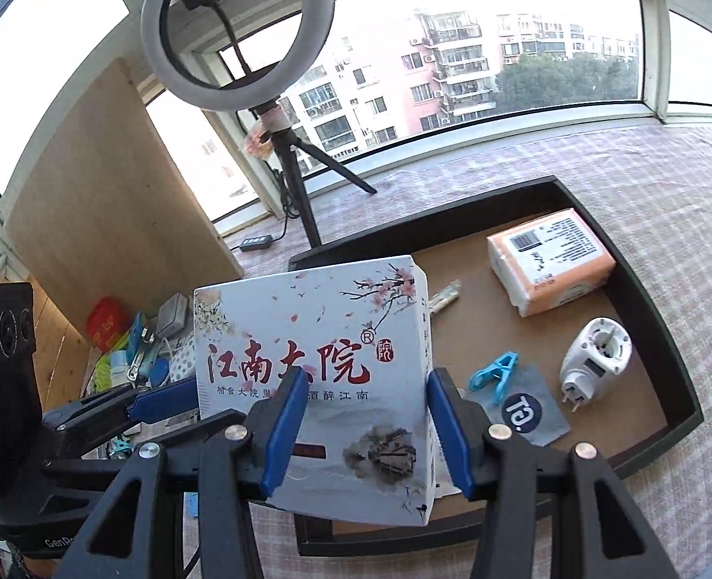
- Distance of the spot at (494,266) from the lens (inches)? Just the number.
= 11.6
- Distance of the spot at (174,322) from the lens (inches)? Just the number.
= 16.8
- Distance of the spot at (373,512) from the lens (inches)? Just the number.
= 4.0
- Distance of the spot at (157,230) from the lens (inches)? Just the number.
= 15.6
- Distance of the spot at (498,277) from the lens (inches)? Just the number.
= 11.5
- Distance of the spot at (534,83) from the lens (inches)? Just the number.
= 15.7
